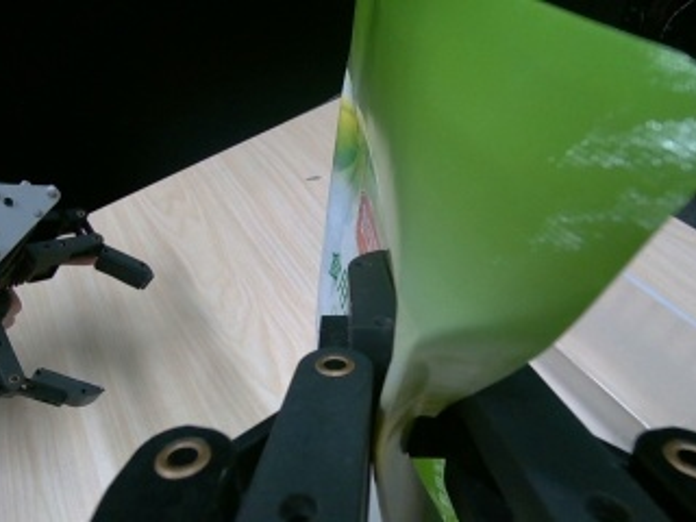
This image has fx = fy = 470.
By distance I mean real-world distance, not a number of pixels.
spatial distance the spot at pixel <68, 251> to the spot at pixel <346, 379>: 31.3 cm
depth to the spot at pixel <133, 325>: 39.4 cm
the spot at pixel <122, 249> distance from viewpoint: 45.5 cm
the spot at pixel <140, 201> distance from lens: 49.7 cm
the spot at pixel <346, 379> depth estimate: 7.1 cm
